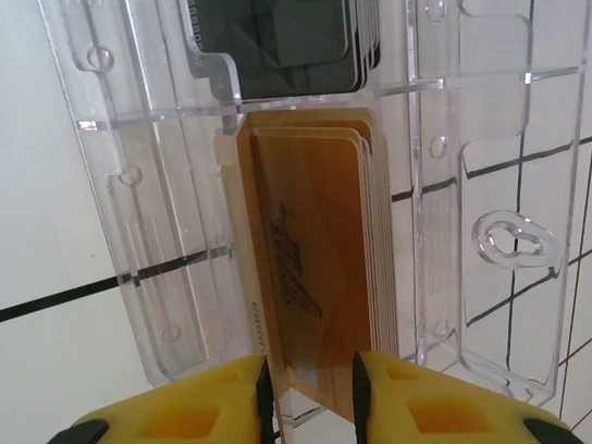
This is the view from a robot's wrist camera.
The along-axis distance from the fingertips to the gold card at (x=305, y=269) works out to 27 millimetres.
